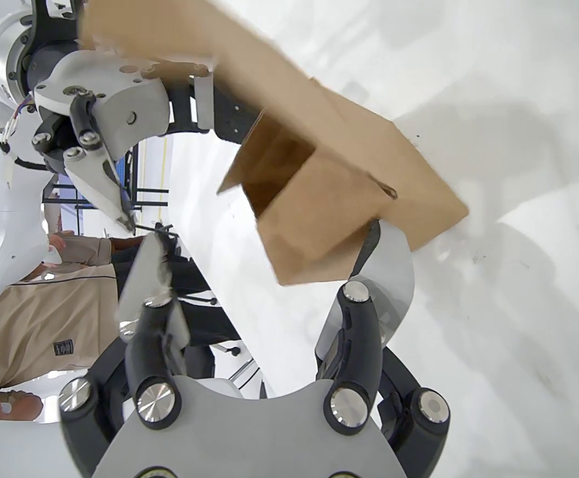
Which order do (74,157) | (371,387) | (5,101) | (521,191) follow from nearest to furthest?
(371,387)
(74,157)
(521,191)
(5,101)

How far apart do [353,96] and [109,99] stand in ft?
0.57

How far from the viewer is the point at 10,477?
236mm

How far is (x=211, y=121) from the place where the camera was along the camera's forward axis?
186mm

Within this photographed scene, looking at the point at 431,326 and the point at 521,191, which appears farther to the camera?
the point at 431,326

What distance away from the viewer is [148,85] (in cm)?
14.6

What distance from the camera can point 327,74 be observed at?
8.96 inches

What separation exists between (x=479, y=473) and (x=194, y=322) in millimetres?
765

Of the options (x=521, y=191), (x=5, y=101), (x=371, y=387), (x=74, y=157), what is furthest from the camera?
(x=5, y=101)

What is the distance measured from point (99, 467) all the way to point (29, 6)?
0.28m

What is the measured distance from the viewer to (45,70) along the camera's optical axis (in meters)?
0.14

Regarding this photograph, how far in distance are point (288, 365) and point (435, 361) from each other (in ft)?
0.55

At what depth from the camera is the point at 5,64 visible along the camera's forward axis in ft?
0.44

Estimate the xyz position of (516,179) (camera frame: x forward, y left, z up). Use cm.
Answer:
(13.5, -11.4, 3.0)

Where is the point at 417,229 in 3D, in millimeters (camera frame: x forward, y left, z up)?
(146, -67, 5)

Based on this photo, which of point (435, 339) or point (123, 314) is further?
point (435, 339)

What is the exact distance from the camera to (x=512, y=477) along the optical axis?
138 millimetres

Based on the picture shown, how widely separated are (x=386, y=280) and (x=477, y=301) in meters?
0.10

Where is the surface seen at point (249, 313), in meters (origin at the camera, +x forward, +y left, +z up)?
(0.362, 0.061, -0.105)

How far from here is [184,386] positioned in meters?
0.06

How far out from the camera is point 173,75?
0.16 metres

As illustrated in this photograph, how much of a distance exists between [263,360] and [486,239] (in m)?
0.29

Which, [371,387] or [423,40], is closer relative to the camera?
[371,387]
